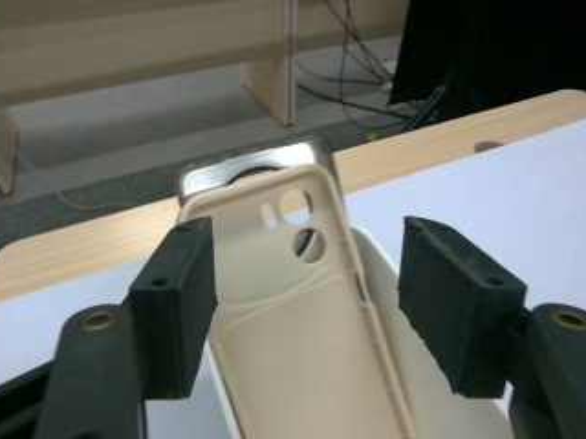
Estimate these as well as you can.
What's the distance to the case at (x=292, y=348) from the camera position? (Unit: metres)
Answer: about 0.192 metres
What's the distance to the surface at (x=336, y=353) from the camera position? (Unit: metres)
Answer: about 0.200 metres
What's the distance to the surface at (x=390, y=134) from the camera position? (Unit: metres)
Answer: about 1.791 metres
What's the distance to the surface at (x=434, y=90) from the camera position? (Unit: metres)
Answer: about 1.548 metres
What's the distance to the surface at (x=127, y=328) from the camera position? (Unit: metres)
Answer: about 0.064 metres
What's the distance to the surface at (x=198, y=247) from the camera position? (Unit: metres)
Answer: about 0.089 metres
